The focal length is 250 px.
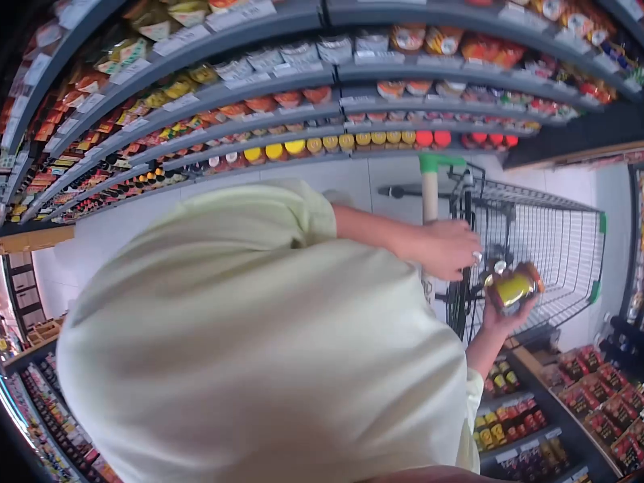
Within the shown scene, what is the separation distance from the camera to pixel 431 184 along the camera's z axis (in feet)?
1.20

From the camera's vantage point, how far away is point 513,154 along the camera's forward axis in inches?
40.08

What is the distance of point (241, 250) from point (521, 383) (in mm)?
1481

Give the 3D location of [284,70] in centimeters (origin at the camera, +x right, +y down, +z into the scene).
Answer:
(-8.3, -34.5, 41.4)

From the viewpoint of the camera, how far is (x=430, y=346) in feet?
0.66

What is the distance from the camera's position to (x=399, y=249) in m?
0.33

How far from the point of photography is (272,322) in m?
0.12

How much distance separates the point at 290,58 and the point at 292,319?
1.567 ft

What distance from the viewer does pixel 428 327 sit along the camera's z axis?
0.706ft

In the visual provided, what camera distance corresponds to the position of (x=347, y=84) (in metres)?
0.61

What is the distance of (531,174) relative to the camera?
1048 millimetres

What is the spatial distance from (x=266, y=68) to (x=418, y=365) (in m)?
0.54

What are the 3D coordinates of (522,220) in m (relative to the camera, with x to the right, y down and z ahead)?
(0.800, -0.080, 0.756)

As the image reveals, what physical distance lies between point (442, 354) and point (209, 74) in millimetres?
632

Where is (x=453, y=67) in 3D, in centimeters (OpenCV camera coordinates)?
(27.6, -38.0, 38.2)

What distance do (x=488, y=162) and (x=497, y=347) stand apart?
1.18 metres

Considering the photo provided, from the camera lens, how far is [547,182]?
1.04 meters
